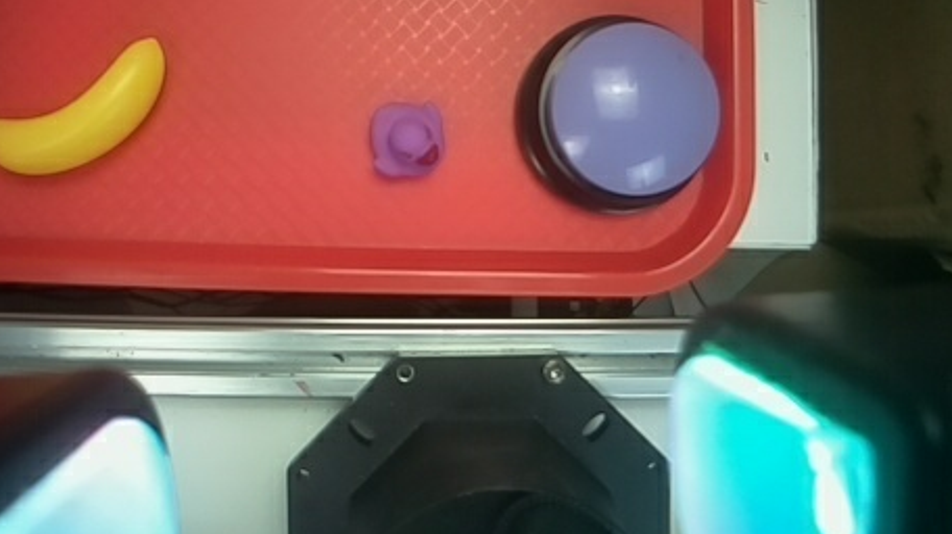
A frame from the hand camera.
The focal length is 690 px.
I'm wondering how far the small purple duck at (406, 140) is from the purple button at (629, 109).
My estimate is 9.1 cm.

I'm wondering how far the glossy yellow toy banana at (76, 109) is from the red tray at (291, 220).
My estimate is 10.1 cm.

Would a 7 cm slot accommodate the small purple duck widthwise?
yes

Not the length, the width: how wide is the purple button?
7.6 cm wide.

